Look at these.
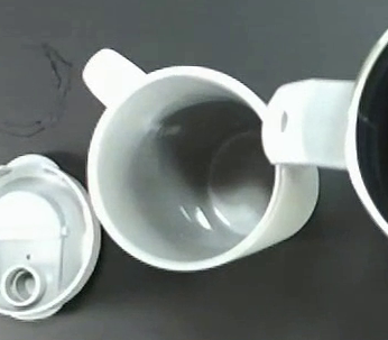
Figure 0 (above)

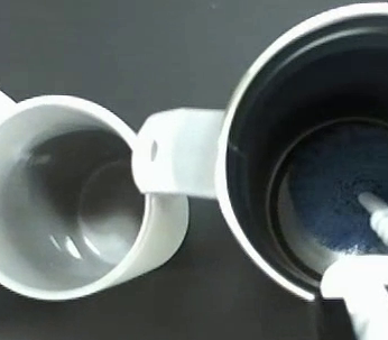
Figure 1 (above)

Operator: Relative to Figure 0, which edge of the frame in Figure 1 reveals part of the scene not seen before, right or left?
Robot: Right
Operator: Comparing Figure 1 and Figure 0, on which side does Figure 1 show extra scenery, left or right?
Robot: Right
